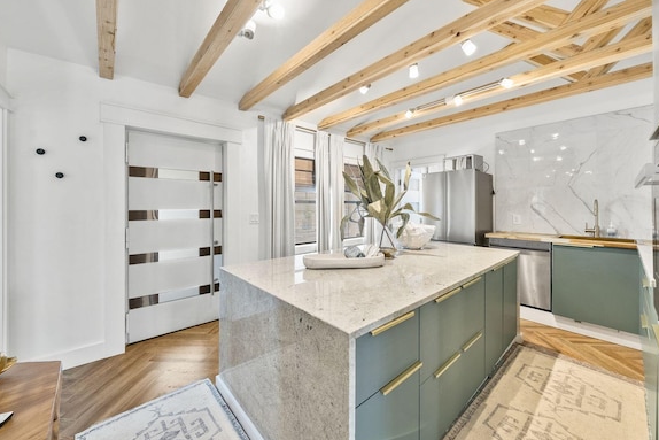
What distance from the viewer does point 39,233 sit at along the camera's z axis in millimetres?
2119

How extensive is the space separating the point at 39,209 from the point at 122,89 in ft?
4.04

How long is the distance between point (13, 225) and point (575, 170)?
5487 millimetres

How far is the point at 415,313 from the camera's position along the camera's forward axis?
115cm

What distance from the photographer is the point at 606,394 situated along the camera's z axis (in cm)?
192

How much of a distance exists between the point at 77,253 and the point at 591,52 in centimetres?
461

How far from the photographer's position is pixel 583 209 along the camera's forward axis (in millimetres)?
3287

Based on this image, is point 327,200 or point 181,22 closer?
point 181,22

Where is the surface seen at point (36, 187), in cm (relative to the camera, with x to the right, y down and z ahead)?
(-229, -25, 210)

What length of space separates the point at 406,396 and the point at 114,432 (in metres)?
1.65

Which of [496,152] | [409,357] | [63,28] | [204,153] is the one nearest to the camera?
[409,357]

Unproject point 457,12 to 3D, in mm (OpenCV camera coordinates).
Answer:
(1196, -1952, 2587)

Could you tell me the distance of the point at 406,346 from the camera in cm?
112

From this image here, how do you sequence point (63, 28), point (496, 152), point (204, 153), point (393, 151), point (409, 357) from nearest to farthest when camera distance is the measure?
point (409, 357) → point (63, 28) → point (204, 153) → point (496, 152) → point (393, 151)

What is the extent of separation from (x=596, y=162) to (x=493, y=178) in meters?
1.07

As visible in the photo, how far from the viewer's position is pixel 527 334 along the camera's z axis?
284 cm

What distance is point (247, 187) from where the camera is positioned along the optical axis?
3.36 meters

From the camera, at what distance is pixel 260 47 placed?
263 centimetres

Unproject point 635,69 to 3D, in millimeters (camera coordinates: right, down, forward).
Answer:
(2962, -1462, 2722)

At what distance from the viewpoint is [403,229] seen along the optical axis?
221 cm

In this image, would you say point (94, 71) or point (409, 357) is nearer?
point (409, 357)

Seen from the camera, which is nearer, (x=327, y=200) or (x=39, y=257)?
(x=39, y=257)

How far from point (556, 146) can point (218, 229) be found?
4.26 meters
